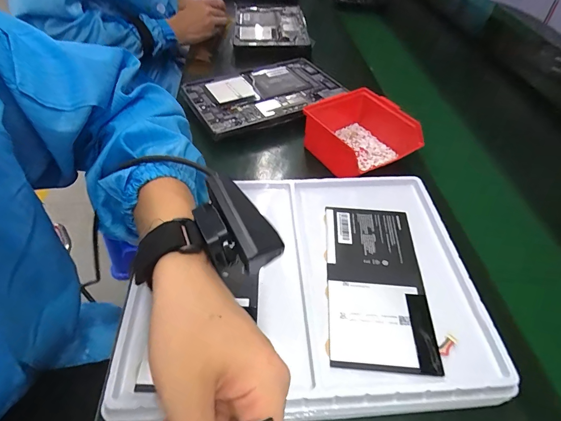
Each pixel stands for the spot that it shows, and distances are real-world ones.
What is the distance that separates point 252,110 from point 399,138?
9.18 inches

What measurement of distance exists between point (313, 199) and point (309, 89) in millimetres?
279

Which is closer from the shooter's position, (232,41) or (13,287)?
(13,287)

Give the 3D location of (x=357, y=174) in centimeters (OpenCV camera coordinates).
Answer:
(9.6, -4.5, 41.6)

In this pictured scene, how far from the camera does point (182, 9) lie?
792 millimetres

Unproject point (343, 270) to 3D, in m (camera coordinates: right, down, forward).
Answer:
(0.062, 0.060, 0.334)

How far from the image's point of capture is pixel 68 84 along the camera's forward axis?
0.867 feet

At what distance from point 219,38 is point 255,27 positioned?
0.345ft

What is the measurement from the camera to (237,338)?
182 millimetres

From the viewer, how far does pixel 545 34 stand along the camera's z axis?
2.510 ft

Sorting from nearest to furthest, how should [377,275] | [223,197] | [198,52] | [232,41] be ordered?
[223,197], [377,275], [232,41], [198,52]

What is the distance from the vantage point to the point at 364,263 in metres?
0.341

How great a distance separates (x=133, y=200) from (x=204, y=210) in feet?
0.243

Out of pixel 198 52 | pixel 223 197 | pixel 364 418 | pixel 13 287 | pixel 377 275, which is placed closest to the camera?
pixel 223 197

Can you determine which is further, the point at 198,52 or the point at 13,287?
the point at 198,52

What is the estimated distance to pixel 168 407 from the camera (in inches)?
6.42

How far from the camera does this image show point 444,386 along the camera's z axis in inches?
10.30

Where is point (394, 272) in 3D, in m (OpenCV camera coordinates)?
(0.113, 0.061, 0.333)

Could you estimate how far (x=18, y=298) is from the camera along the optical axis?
0.258 metres

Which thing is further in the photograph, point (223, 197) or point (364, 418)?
point (364, 418)

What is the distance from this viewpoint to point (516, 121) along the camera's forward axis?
92.4 cm

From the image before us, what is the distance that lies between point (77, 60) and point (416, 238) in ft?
1.187

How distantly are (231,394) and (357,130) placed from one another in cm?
46.0
